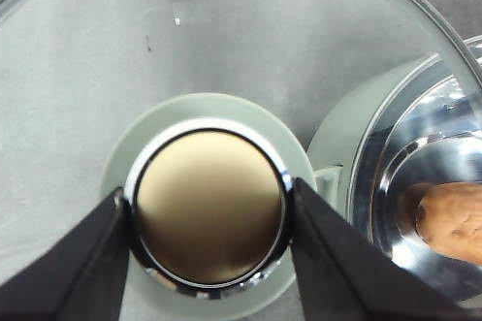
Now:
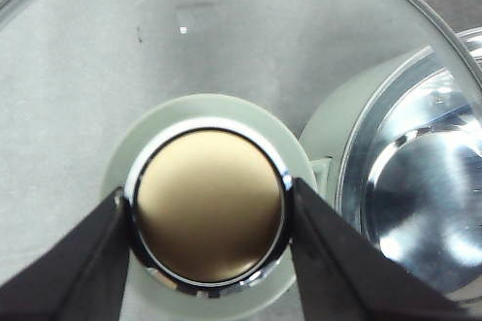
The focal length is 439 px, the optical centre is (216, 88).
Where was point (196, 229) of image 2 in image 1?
moved
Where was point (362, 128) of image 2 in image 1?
[372, 135]
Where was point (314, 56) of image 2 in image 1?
[323, 63]
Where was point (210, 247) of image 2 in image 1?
moved
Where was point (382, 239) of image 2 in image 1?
[394, 246]
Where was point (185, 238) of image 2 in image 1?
moved
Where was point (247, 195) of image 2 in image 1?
moved
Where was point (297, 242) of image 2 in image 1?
on the gripper
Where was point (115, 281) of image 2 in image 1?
on the gripper
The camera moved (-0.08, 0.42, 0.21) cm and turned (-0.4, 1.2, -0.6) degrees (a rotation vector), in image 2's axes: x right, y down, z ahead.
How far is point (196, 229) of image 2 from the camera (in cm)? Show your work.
In image 1: it moved, so can't triangulate
Depth by eye ≈ 11.1 cm
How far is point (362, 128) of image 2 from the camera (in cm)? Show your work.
In image 1: (372, 135)
Lens distortion: small
Corrected for the turn = (372, 135) rotated by (0.4, -1.2, 0.6) degrees = (361, 133)
Shift in y = 133 − 128 = 5 px, too small to triangulate
Depth by eye ≈ 25.8 cm
